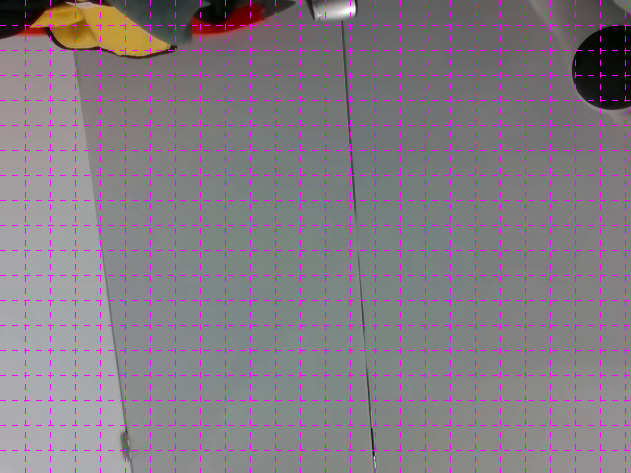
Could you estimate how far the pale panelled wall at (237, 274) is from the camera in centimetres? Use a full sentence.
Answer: The distance from the camera to the pale panelled wall at (237, 274) is 84.8 centimeters.
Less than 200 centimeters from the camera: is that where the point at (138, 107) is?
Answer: yes
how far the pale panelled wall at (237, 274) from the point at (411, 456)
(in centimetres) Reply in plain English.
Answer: Straight-line distance, the pale panelled wall at (237, 274) to the point at (411, 456): 34.8 centimeters.
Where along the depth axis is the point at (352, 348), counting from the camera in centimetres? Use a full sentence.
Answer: In camera coordinates, the point at (352, 348) has a depth of 82.6 centimeters.
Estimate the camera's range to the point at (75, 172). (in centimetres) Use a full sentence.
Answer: The range from the camera to the point at (75, 172) is 84.2 centimeters.
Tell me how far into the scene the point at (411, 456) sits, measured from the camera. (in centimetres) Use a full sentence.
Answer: The scene depth at the point at (411, 456) is 82.6 centimeters.
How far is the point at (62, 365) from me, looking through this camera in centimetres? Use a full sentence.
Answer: The range from the camera to the point at (62, 365) is 81.3 centimeters.
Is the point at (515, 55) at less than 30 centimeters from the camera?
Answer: no
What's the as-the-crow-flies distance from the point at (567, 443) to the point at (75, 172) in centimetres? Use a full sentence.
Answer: The point at (567, 443) and the point at (75, 172) are 75.3 centimeters apart.
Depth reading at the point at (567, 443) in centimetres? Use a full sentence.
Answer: Looking through the camera, the point at (567, 443) is about 77.8 centimeters away.
